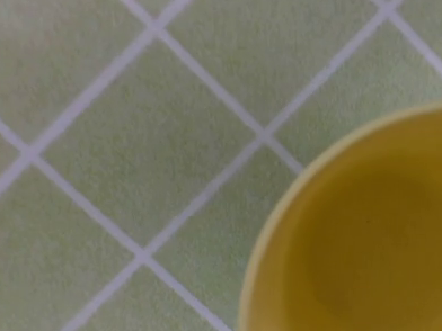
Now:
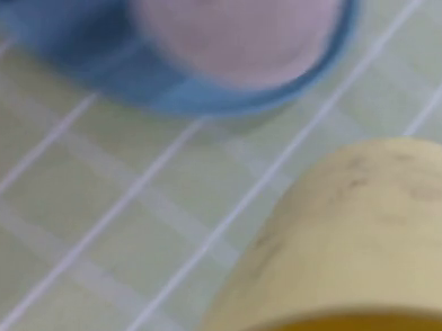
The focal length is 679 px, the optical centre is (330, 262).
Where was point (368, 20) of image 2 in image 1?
out of view
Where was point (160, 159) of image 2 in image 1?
out of view
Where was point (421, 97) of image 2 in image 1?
out of view
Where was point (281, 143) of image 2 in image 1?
out of view
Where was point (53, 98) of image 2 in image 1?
out of view
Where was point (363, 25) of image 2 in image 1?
out of view
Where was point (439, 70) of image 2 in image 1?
out of view
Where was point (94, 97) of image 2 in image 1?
out of view
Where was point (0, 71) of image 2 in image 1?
out of view
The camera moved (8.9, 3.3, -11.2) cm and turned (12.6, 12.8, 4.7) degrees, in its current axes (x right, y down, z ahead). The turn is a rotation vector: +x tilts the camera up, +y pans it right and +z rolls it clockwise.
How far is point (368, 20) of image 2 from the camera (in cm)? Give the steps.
Same point in image 1: out of view, so can't triangulate
Estimated depth ≈ 36.8 cm
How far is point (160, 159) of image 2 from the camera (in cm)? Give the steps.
Same point in image 1: out of view, so can't triangulate
Estimated depth ≈ 32.4 cm
